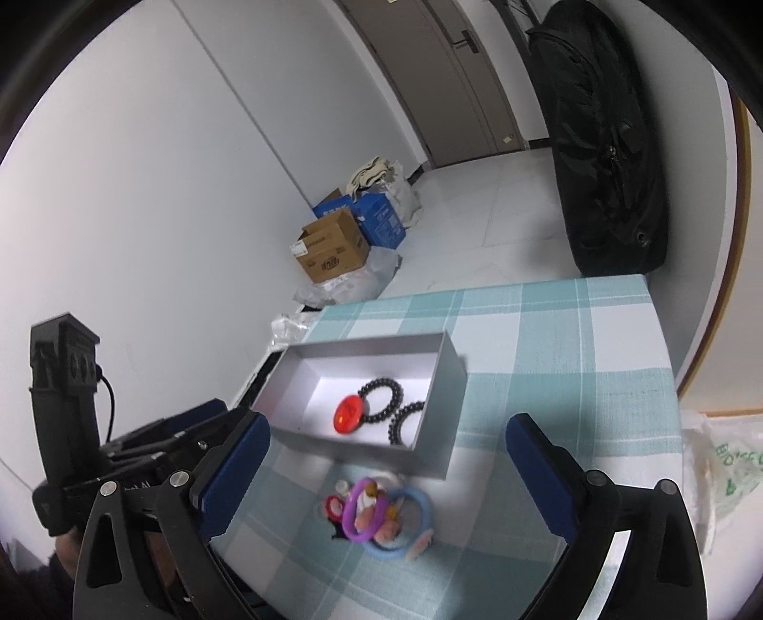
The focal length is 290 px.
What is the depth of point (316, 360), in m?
0.318
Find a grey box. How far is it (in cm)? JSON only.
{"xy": [314, 375], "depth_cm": 33.7}
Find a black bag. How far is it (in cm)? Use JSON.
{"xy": [610, 179], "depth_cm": 25.2}
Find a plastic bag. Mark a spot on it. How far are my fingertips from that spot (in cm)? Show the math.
Where the fingertips would meet: at (391, 411), depth ≈ 12.9 cm
Plastic bag: at (361, 285), depth ≈ 116.1 cm
Forward = object depth - fingertip depth = 116.1 - 12.9 = 103.2 cm
Right of the fingertips ≈ -11.2 cm
Down from the fingertips ≈ -21.8 cm
Distance = √(forward² + right² + down²) = √(103.2² + (-11.2)² + (-21.8)²) = 106.1 cm
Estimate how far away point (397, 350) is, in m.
0.257
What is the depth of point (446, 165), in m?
2.260
